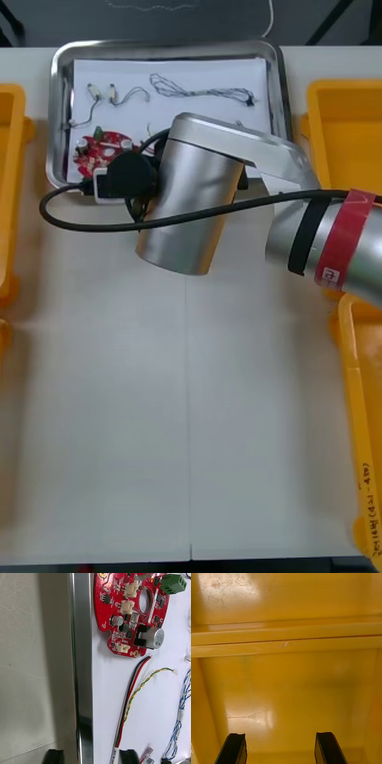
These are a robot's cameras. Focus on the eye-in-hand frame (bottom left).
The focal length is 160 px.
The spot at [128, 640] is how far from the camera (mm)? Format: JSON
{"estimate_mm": 135}
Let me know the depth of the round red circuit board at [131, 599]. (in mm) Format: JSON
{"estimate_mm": 127}
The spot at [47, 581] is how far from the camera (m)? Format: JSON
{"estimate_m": 0.096}
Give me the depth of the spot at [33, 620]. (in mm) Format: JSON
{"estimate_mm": 96}
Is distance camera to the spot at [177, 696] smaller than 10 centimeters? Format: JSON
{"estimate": false}
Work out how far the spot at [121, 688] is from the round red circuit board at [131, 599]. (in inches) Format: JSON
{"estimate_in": 3.1}
